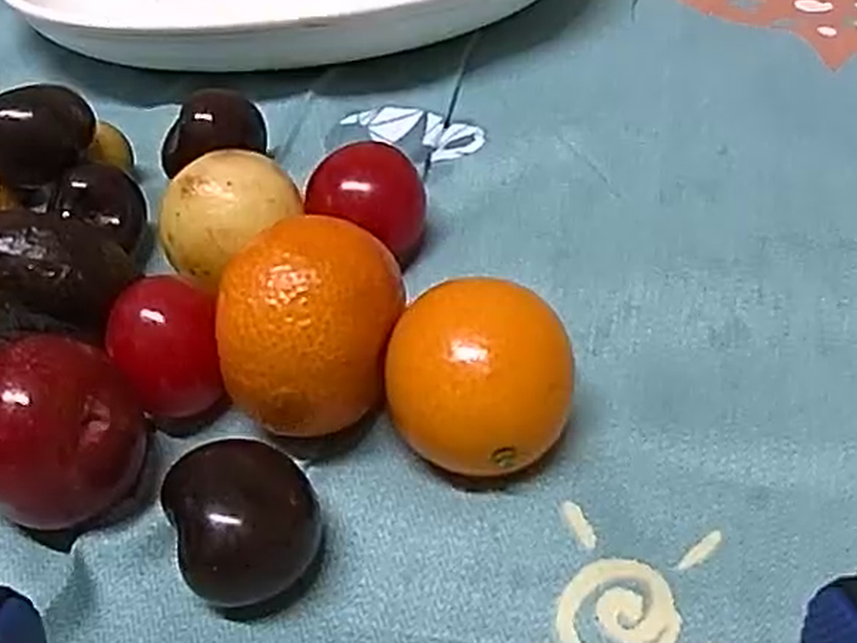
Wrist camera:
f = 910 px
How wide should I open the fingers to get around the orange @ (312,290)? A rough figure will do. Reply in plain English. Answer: The real-world width of the orange @ (312,290) is close to 3 cm.
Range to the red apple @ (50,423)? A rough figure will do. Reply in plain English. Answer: The range from the camera to the red apple @ (50,423) is 16 cm.
